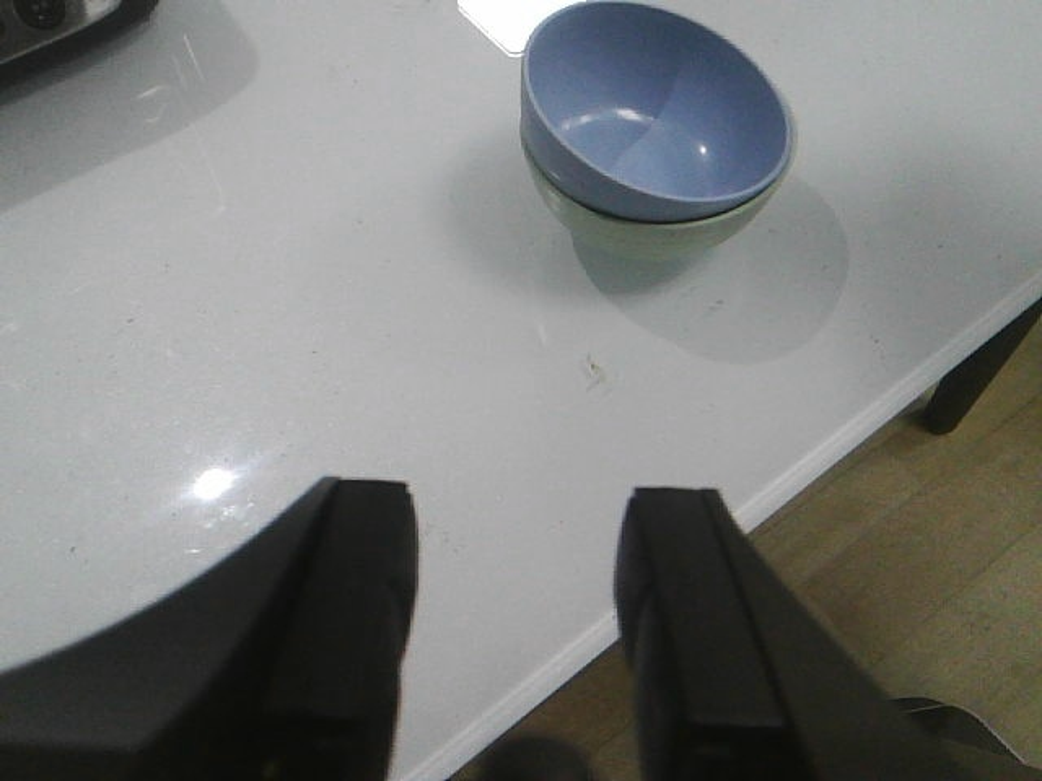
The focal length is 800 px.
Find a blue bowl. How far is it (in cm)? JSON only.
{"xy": [658, 106], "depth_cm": 44.3}
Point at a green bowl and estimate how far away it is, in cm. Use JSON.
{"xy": [658, 238], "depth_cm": 36.6}
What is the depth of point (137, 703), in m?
0.065
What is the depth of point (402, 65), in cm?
51.3
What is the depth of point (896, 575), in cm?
111.2
